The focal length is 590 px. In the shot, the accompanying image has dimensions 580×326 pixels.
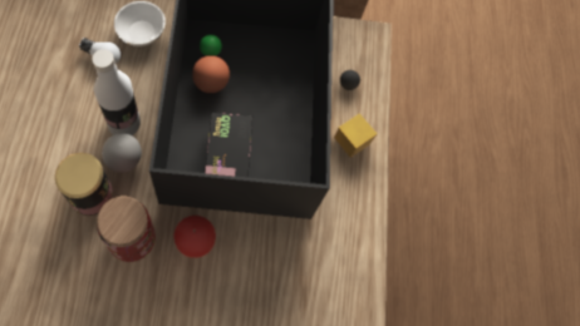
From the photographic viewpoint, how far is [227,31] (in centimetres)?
112.5

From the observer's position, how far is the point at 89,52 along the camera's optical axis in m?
1.047

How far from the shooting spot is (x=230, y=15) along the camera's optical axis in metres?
1.109

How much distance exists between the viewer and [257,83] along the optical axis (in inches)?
43.09

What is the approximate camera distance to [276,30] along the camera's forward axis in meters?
1.139

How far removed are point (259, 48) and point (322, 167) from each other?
321 millimetres

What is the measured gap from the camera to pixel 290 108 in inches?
42.70

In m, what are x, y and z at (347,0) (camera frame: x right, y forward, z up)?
(0.145, 1.520, 0.420)

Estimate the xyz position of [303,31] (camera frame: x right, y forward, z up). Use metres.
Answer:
(0.025, 1.145, 0.256)

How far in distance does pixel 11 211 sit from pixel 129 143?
0.760 ft

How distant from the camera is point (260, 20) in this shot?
3.681ft

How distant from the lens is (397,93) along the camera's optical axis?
1.864m

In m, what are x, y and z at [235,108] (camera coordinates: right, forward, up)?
(-0.101, 1.071, 0.100)

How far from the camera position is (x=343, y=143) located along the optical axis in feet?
3.471
